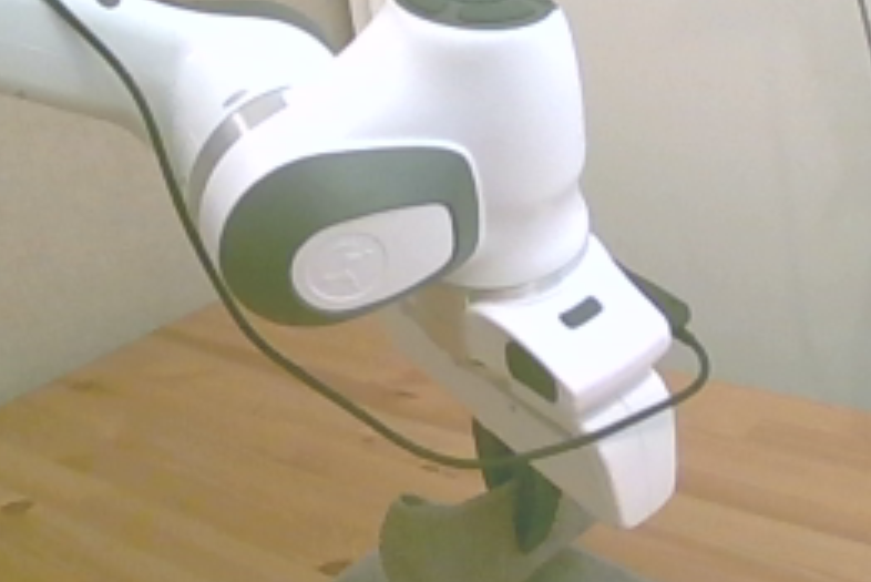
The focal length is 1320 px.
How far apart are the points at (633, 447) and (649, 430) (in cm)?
1.1
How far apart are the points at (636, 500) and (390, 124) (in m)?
0.215
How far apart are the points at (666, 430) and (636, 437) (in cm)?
1.9
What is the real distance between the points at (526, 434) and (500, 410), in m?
0.020
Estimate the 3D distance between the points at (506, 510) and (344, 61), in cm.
31.0
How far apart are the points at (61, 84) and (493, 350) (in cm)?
22.6
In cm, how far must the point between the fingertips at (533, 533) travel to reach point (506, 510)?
2.6
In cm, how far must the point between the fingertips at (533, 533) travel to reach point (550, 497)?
4.3
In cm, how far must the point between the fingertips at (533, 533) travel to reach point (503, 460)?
6.5
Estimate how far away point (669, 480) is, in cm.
61.5
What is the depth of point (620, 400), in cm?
59.2
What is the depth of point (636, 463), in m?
0.595
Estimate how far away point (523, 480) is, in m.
0.696
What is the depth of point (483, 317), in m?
0.595
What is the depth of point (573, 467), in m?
0.629
